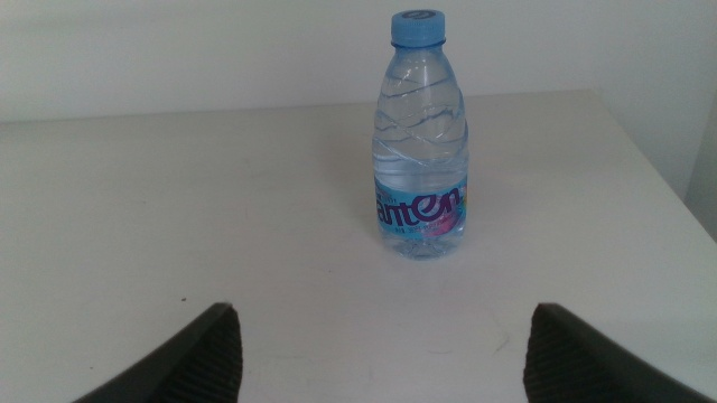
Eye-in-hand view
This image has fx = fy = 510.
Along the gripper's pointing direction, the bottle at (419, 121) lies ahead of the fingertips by 204 millimetres.
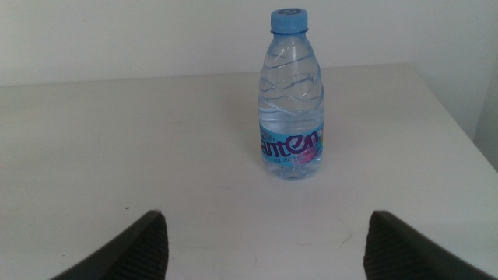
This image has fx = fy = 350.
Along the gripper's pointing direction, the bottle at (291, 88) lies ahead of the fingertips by 205 millimetres.
